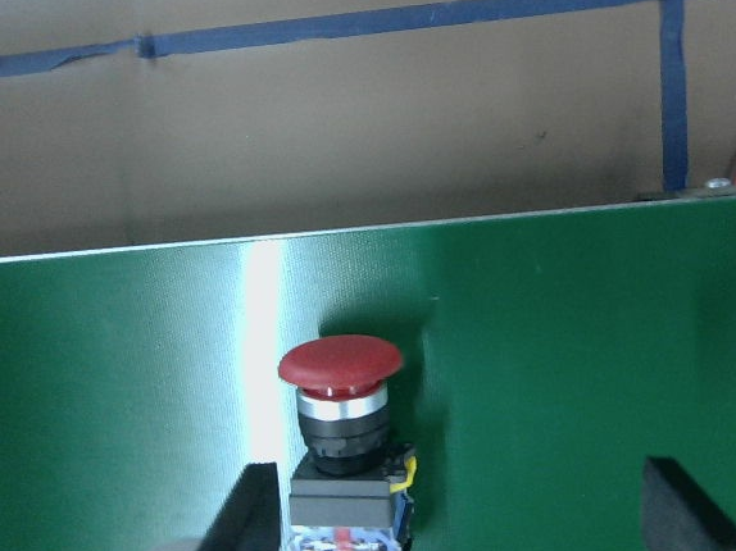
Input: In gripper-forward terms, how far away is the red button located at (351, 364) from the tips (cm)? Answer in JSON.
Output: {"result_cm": 2.7}
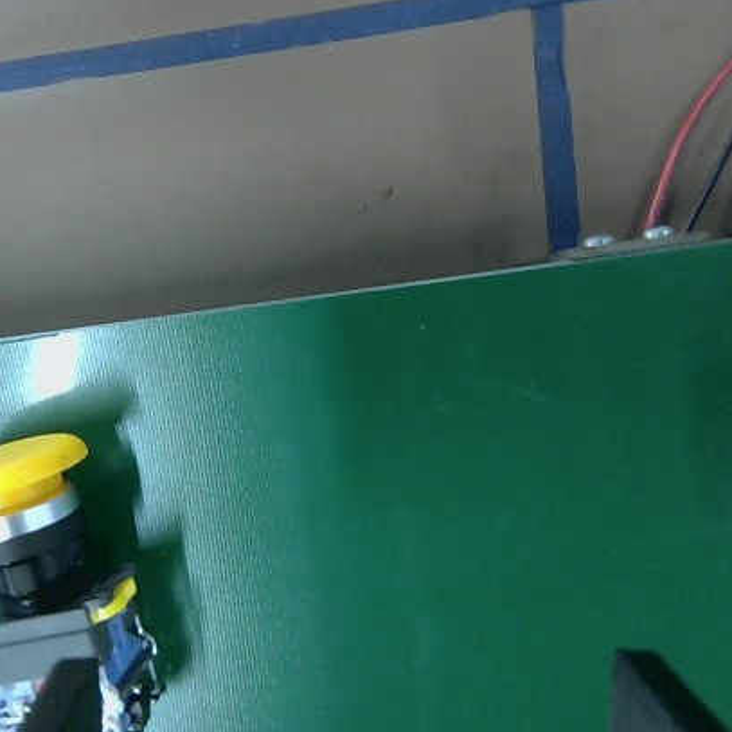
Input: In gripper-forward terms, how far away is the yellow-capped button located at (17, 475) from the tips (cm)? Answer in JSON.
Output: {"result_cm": 4.9}
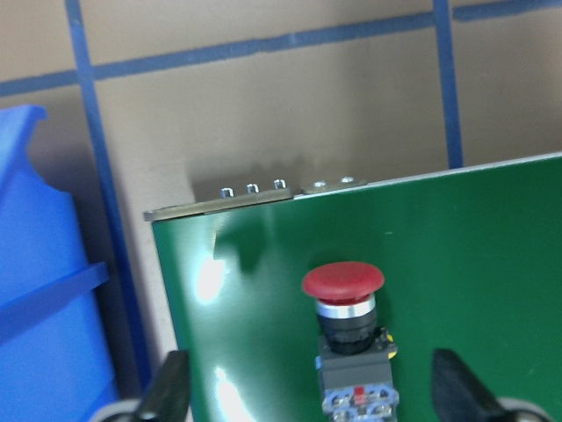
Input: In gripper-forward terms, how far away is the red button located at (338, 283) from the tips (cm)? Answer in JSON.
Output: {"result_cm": 5.3}
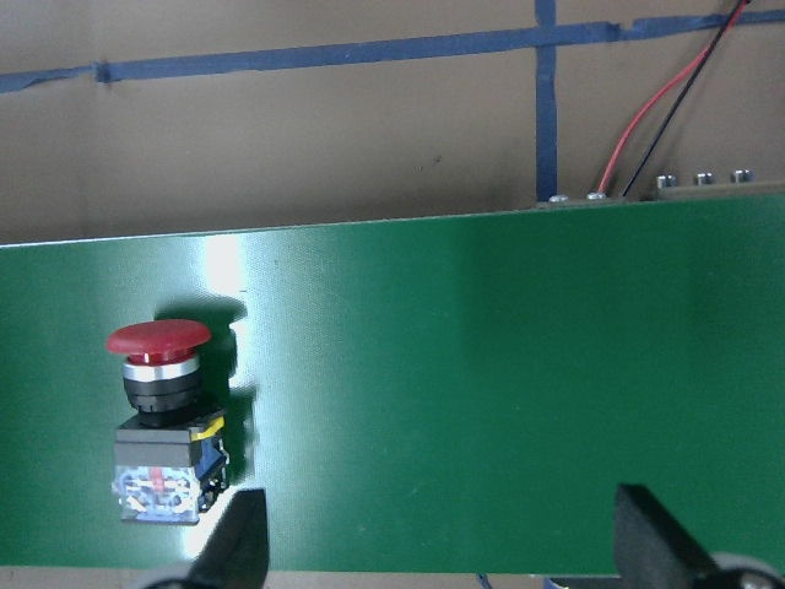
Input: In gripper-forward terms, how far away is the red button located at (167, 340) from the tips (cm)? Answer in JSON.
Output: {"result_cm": 6.9}
